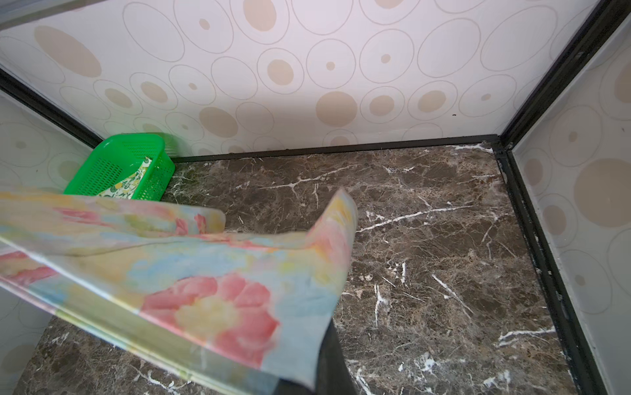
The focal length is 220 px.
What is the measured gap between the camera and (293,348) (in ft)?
0.239

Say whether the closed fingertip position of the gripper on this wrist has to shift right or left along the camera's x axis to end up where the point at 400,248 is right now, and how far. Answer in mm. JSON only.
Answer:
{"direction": "right", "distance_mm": 182}

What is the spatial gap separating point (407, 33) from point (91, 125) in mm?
890

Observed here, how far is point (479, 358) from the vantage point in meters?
0.370

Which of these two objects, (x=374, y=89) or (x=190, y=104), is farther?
(x=190, y=104)

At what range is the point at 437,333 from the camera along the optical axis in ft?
1.299

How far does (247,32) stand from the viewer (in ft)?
1.371

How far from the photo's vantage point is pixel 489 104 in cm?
50.1

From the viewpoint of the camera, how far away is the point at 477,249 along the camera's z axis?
44.1 centimetres

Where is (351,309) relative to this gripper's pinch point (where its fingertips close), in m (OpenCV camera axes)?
(0.073, 0.160, 0.345)

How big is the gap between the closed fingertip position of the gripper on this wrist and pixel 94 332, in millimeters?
96

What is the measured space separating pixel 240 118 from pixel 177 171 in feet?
0.933

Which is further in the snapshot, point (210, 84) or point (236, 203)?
point (236, 203)

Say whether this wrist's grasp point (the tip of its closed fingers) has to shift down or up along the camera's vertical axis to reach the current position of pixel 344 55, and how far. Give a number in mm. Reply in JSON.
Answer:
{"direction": "up", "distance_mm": 314}

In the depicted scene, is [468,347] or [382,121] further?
[382,121]

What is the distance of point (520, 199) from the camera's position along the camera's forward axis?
47.7cm

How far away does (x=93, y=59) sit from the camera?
0.486 m

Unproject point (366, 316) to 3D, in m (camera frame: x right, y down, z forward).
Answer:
(0.100, 0.219, 0.429)

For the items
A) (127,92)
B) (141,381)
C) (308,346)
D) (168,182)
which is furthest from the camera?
(168,182)

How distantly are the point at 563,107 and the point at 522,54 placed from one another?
13.1cm

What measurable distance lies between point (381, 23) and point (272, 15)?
19.3cm

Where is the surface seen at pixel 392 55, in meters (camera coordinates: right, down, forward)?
(0.151, -0.258, 0.434)

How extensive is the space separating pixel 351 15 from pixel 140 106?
579 millimetres

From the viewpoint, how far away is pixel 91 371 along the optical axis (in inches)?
19.11

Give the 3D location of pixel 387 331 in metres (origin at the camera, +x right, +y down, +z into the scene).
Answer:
(0.135, 0.236, 0.411)

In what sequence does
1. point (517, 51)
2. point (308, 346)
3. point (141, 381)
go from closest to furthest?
1. point (308, 346)
2. point (517, 51)
3. point (141, 381)

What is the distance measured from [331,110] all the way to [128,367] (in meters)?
0.711
